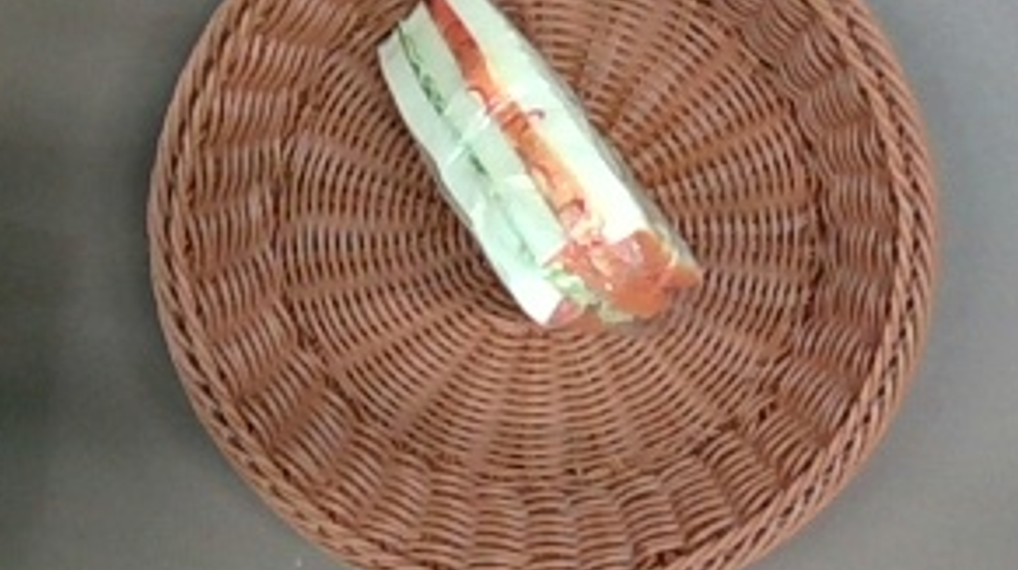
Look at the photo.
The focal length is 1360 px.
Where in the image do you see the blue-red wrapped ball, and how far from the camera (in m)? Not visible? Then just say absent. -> absent
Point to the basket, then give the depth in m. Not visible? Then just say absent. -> column 348, row 393, 0.558 metres
